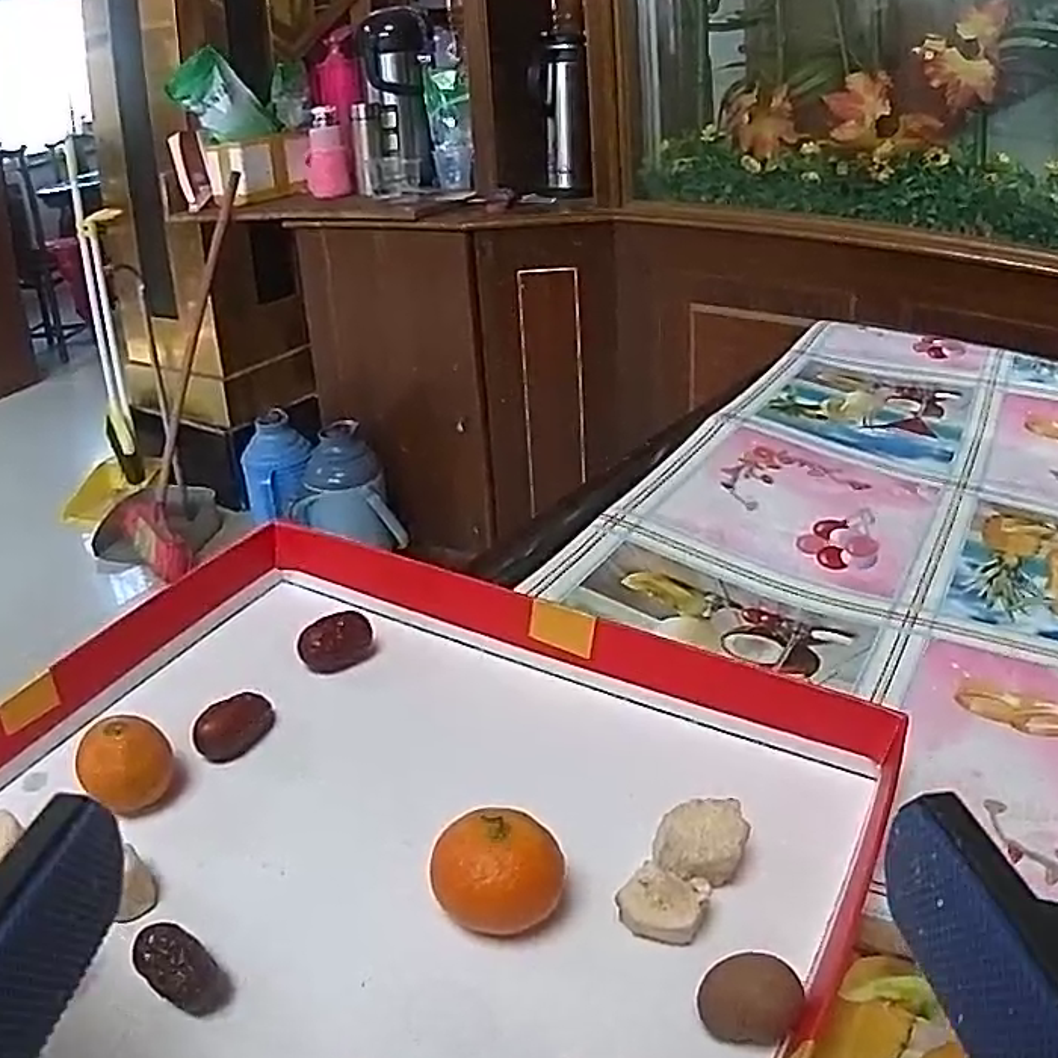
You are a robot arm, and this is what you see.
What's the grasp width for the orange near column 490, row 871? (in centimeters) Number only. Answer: 3
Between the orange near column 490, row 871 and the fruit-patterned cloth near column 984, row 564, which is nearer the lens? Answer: orange
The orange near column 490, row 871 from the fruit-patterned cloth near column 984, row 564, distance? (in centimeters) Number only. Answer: 30
